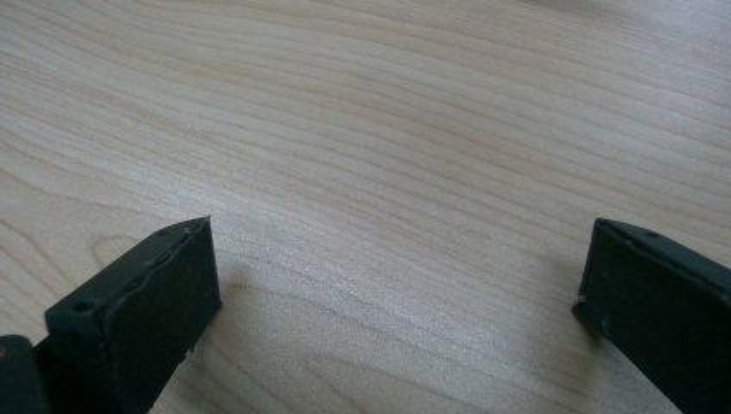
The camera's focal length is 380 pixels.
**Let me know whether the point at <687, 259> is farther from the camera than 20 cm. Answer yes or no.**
no

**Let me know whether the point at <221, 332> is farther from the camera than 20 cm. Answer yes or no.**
no

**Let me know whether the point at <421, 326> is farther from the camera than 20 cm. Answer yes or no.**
no

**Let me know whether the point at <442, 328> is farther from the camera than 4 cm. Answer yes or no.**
yes

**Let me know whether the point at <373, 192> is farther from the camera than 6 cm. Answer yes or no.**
yes

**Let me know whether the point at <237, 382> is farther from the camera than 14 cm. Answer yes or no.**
no

